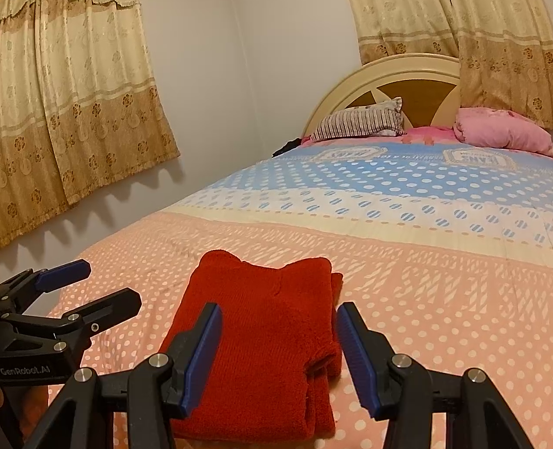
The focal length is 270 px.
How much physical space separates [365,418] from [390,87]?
75.89 inches

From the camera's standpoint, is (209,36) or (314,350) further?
(209,36)

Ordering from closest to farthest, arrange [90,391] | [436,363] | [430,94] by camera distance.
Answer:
[90,391]
[436,363]
[430,94]

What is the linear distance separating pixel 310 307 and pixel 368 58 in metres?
1.942

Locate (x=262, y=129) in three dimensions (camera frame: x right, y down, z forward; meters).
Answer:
(-0.131, -0.897, 2.429)

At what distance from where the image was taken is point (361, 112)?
1580 mm

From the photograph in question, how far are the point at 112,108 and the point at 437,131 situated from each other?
6.576 ft

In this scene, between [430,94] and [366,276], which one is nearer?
[366,276]

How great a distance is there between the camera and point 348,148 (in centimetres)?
128.9

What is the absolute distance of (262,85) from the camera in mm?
2220

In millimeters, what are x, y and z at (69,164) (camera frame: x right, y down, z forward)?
(-1174, -359, 1166)

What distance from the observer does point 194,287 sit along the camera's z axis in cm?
34.6

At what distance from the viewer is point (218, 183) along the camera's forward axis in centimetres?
109.6

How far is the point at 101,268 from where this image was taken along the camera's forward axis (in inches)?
22.34

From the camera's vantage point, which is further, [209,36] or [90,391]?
[209,36]

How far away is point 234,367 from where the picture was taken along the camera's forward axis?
0.672 ft

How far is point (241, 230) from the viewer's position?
60.0 centimetres

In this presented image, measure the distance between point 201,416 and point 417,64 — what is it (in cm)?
199.1

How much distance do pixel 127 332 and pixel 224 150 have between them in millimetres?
1992

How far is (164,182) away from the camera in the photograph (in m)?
1.778

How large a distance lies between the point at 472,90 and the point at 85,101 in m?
2.377

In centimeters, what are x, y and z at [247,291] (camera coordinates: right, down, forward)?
(-3.5, 8.0, 31.4)

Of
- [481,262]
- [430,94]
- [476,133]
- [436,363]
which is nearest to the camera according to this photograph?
[436,363]
